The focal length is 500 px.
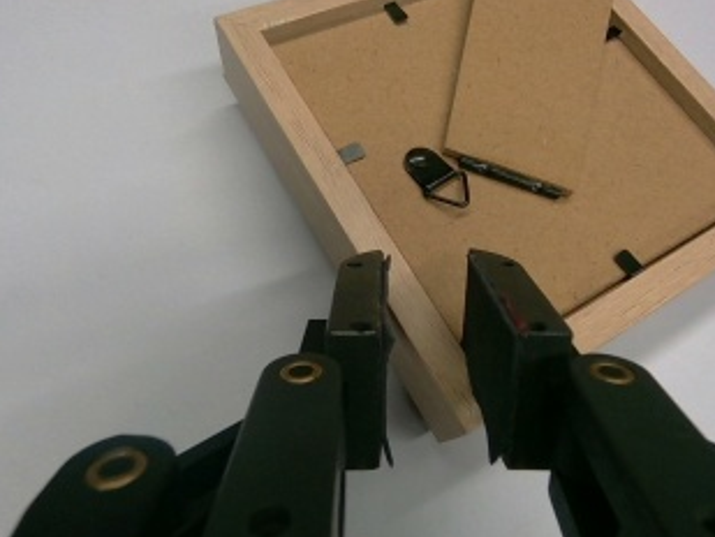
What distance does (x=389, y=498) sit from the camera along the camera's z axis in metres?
0.12

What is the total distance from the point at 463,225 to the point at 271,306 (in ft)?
0.18

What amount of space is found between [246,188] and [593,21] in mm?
116

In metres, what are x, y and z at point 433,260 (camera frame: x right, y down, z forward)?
(0.017, -0.002, 0.109)

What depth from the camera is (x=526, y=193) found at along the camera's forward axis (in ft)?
0.40

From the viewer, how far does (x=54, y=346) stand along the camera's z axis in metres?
0.12

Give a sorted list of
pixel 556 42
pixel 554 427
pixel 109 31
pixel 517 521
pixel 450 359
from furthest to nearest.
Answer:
pixel 109 31, pixel 556 42, pixel 517 521, pixel 450 359, pixel 554 427

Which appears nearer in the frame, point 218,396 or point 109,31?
point 218,396

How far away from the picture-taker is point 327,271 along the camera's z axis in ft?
0.46

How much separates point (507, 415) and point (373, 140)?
0.241ft

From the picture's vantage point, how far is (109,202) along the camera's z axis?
14.1cm

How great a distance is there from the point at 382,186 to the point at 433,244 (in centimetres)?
1.8

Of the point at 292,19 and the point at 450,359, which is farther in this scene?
the point at 292,19

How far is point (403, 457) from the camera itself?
0.12m

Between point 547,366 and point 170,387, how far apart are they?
9.1 centimetres

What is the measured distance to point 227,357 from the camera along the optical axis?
0.13 meters

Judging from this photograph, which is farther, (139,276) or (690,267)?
(139,276)

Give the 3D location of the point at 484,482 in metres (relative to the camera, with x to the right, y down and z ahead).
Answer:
(0.032, 0.053, 0.123)

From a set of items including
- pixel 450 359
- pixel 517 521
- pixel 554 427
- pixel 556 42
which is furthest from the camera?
pixel 556 42

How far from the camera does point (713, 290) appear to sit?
0.502 ft

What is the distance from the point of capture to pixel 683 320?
5.80 inches

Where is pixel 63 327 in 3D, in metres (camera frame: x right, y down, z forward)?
(-0.072, 0.015, 0.126)
